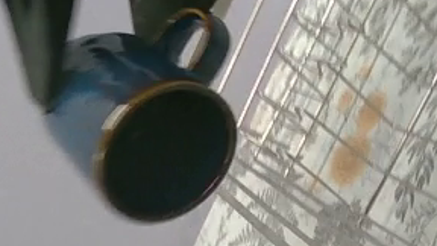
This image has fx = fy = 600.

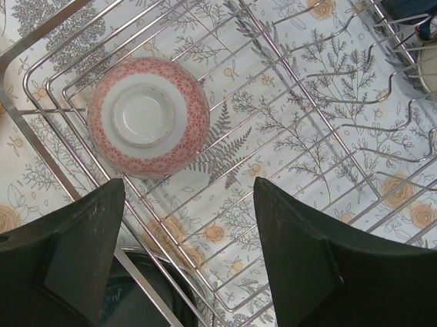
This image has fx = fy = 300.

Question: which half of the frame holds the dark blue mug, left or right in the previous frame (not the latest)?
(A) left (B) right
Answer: A

